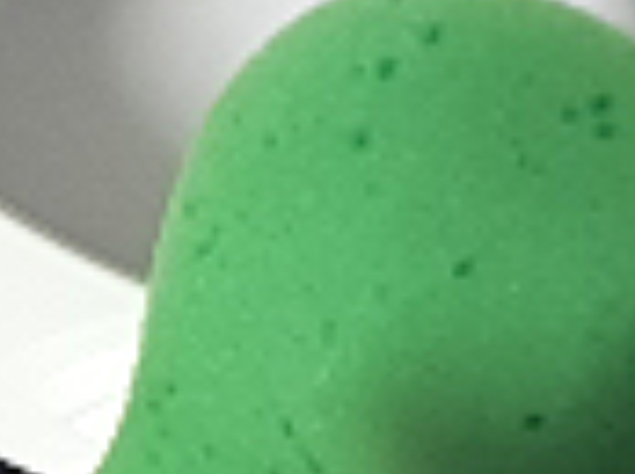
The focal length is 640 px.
Camera distance of the point at (40, 397)? Give it in cm. Return JSON.
Answer: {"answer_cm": 20.7}
How far would I have to move to get from the point at (25, 295) to the point at (40, 397) in a straight line? Give it in cm. Return JSON.
Answer: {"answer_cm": 3.4}
Depth estimate for the point at (47, 426), please. Give it in cm. Return JSON.
Answer: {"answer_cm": 20.7}
What is the Euclidean distance between the point at (54, 273) and the point at (47, 426)? Give it in cm. Return JSON.
Answer: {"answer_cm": 5.1}
Distance of the point at (54, 273) from the lens? Give it in cm. Return JSON.
Answer: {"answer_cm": 20.3}
Length of the straight line joining the point at (25, 375) and the point at (32, 266)? Give it in cm. Return JSON.
Answer: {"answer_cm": 3.6}
